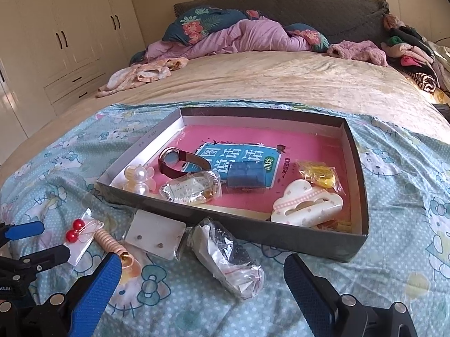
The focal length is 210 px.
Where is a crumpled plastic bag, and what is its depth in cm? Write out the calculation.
Location: (227, 261)
Opposite edges: (212, 274), (241, 246)
Size in the image = √((241 − 212)² + (274 − 246)²) = 40 px
Actual size ≈ 3.3 cm
Distance = focal length × actual size / size in the image = 210 × 3.3 / 40 = 17.3 cm
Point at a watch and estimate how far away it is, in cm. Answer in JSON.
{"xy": [180, 163], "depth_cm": 29.9}
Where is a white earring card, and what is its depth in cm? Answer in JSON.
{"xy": [156, 239], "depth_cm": 20.5}
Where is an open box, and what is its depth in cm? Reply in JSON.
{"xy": [266, 237], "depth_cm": 17.2}
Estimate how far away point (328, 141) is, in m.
0.28
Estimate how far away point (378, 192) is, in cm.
19.1
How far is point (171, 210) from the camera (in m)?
0.20
